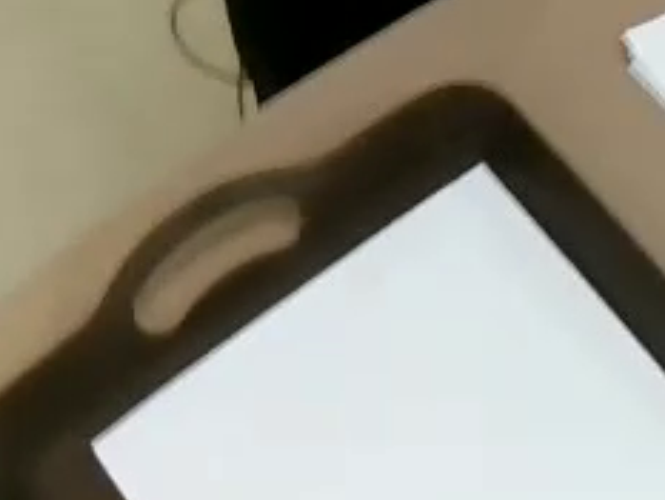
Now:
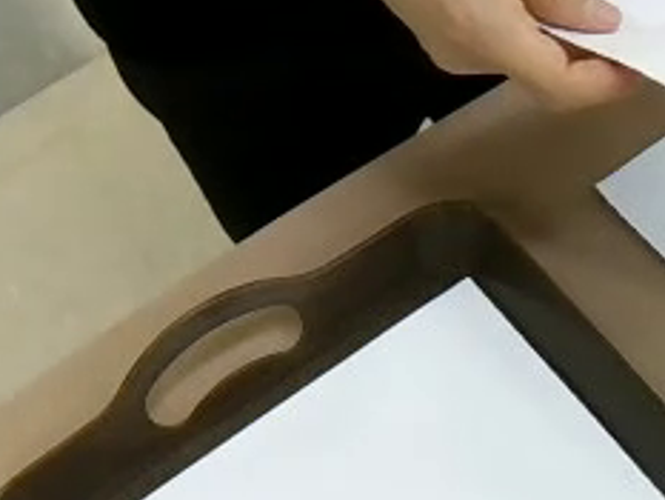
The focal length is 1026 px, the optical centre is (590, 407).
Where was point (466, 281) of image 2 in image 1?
[479, 168]
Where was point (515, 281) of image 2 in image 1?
[529, 169]
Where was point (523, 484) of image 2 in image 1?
[543, 392]
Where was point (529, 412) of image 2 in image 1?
[549, 315]
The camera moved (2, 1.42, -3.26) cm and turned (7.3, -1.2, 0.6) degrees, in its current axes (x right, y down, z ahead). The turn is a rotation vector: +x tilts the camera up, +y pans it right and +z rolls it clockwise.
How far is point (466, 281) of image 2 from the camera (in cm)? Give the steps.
Same point in image 1: (479, 168)
Lens distortion: small
Without the rotation = (479, 168) rotated by (-7.3, 1.2, -0.6) degrees = (501, 304)
Shift in x = 501 - 466 = 35 px
Pixels from centre = 501 - 590 = -89 px
Depth = (focal length * move right - pixels from centre * move ahead) / shift = (1026 * 2 - (-89) * (-3.26)) / 35 = (2052 - 290.14) / 35 = 1761.86 / 35 = 50.3 cm
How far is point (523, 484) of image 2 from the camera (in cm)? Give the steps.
Same point in image 1: (543, 392)
Lens distortion: small
Without the rotation = (543, 392) rotated by (-7.3, 1.2, -0.6) degrees = (565, 524)
Shift in x = 565 - 523 = 42 px
Pixels from centre = 565 - 590 = -25 px
Depth = (focal length * move right - pixels from centre * move ahead) / shift = (1026 * 2 - (-25) * (-3.26)) / 42 = (2052 - 81.5) / 42 = 1970.5 / 42 = 46.9 cm
